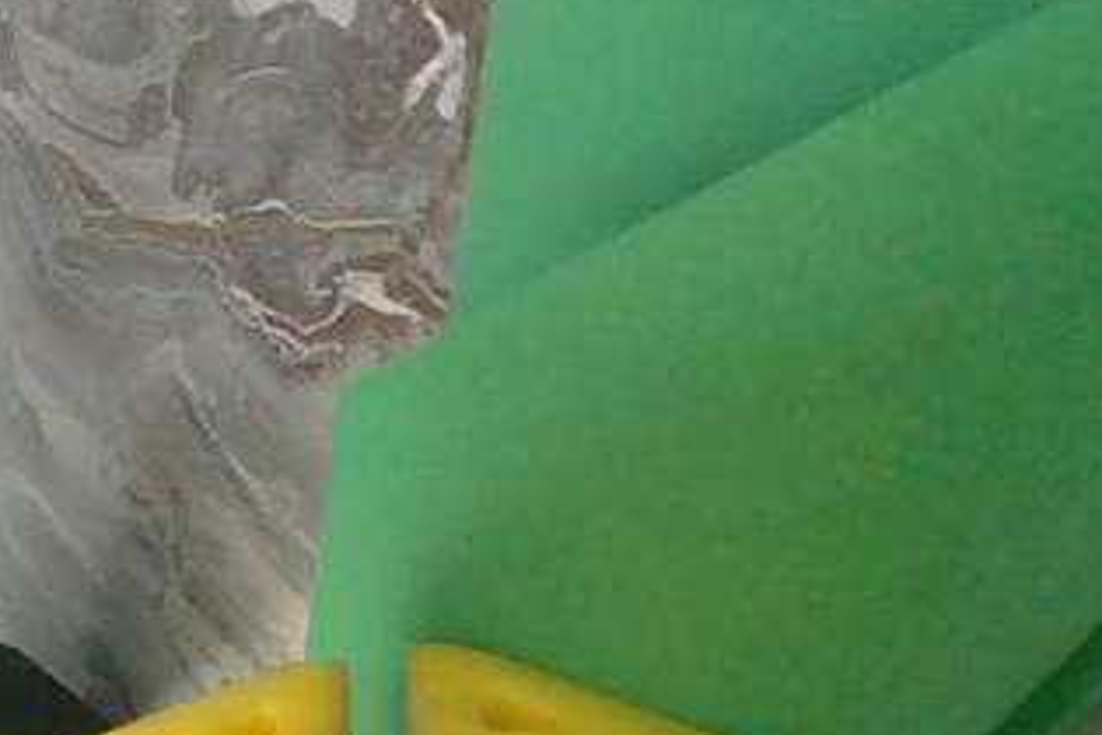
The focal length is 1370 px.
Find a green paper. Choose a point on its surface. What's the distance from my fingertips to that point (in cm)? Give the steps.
Where the fingertips would meet: at (380, 718), depth ≈ 9.3 cm
Green paper: at (862, 442), depth ≈ 7.3 cm
Forward = object depth − fingertip depth = 7.3 − 9.3 = -2.0 cm
Right of the fingertips ≈ 2.6 cm
Down from the fingertips ≈ -2.2 cm
Distance = √(forward² + right² + down²) = √((-2.0)² + 2.6² + (-2.2)²) = 3.9 cm
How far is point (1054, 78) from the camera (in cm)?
6.7
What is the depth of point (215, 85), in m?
0.154
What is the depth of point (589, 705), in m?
0.081
